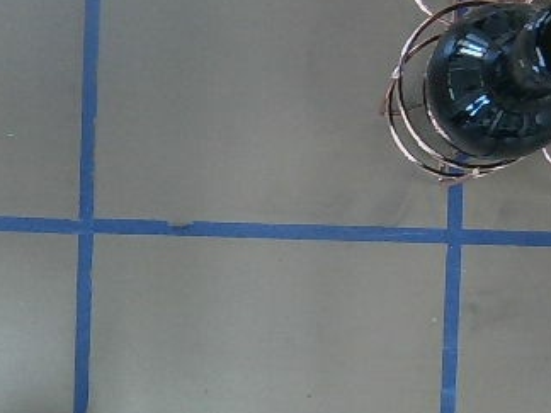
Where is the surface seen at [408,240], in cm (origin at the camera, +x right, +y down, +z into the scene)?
(8.8, 2.2, 51.6)

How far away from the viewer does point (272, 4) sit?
0.529 m

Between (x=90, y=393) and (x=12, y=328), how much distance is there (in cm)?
6.8

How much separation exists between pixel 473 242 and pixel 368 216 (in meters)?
0.072

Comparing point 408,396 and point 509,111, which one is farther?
point 408,396

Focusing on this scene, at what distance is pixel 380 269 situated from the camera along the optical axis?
517 millimetres

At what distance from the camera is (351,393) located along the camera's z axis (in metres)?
0.515

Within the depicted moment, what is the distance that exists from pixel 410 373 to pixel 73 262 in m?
0.236

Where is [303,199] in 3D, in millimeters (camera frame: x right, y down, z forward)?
(19, -4, 523)

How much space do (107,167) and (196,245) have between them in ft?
0.257

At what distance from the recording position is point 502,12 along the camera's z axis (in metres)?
0.343

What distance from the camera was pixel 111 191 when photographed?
53.2cm

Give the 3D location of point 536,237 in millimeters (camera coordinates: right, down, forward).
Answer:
(173, 20, 510)

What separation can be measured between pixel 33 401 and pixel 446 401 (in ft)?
0.908

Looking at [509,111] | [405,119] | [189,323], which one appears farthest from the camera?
[189,323]

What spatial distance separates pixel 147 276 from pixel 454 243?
20.6 cm

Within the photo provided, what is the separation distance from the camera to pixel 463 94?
13.51 inches

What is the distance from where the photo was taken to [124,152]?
1.747 ft

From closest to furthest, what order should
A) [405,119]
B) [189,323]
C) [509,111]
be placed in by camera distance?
[509,111] < [405,119] < [189,323]

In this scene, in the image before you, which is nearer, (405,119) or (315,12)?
(405,119)

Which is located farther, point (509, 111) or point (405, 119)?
point (405, 119)

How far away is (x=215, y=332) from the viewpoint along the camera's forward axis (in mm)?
524

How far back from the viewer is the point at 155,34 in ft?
1.751
